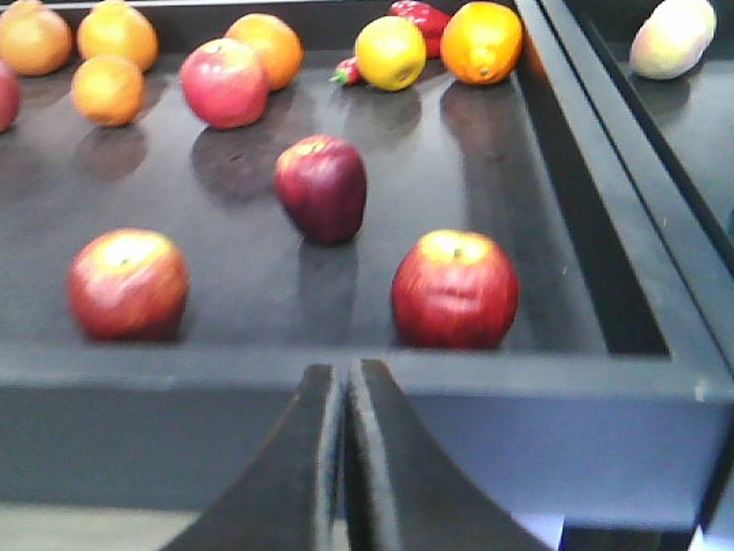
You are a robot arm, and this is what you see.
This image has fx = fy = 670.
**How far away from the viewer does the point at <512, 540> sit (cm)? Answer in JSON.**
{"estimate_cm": 7.0}

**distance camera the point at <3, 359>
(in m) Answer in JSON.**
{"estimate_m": 0.353}

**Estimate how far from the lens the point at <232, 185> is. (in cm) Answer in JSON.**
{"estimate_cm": 64.3}

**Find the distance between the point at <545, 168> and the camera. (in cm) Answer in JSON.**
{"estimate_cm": 64.1}

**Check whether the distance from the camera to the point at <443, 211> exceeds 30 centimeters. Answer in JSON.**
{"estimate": true}

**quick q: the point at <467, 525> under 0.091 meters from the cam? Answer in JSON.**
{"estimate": true}

